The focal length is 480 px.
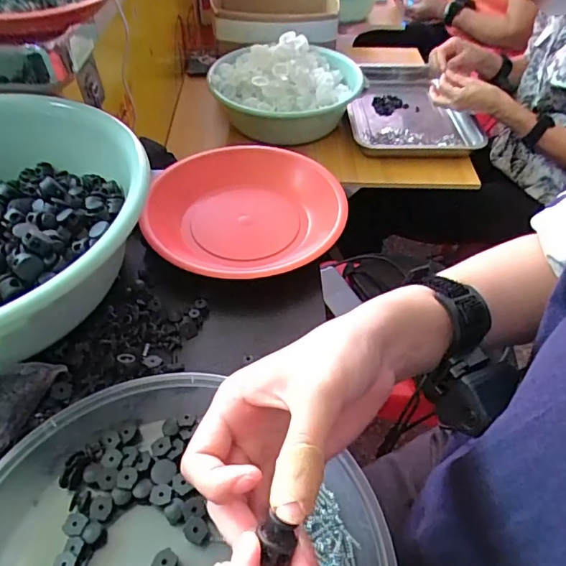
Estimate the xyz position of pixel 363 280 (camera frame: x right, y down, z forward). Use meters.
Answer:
(0.137, -0.004, 0.817)

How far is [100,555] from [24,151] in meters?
0.378

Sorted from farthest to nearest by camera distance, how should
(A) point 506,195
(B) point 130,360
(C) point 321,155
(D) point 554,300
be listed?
(A) point 506,195 > (C) point 321,155 > (B) point 130,360 > (D) point 554,300

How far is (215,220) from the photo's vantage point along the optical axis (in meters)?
0.486

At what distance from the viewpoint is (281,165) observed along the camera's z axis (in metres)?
0.522

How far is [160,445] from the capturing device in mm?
316

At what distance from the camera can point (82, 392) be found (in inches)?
13.72

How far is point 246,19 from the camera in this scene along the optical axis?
3.602 ft

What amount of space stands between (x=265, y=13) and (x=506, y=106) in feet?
1.899

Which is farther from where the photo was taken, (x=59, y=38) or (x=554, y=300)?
(x=59, y=38)

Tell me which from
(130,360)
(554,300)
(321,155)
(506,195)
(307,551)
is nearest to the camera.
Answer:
(307,551)

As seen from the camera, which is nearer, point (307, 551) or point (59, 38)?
point (307, 551)

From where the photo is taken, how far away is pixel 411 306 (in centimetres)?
28.4

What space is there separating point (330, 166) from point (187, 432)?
697 mm

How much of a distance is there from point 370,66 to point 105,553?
1212 mm

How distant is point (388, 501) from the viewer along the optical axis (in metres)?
0.450

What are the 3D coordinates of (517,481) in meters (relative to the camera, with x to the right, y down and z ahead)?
(0.107, 0.090, 0.218)

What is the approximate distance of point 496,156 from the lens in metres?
1.141

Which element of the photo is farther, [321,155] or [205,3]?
[205,3]

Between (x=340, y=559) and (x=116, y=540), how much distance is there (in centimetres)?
13.4

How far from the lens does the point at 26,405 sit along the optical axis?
32.9 centimetres

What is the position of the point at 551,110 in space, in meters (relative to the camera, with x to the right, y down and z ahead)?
(0.583, -0.373, 1.036)

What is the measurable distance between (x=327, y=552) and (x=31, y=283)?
250 millimetres
